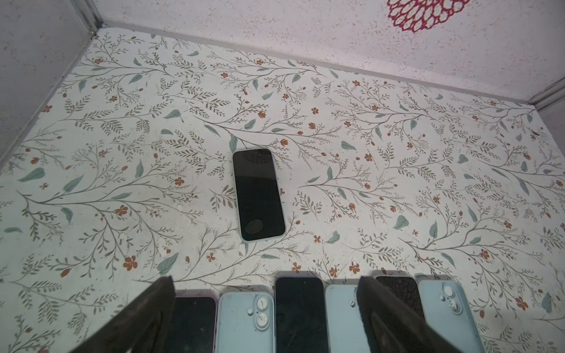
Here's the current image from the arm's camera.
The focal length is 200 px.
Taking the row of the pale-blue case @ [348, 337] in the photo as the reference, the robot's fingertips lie above it.
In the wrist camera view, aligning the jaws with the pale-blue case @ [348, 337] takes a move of 11.6cm to the right and 22.0cm down.
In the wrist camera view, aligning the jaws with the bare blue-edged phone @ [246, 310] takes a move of 2.4cm to the left and 18.7cm down.
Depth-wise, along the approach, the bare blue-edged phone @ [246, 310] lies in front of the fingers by 10.2cm.
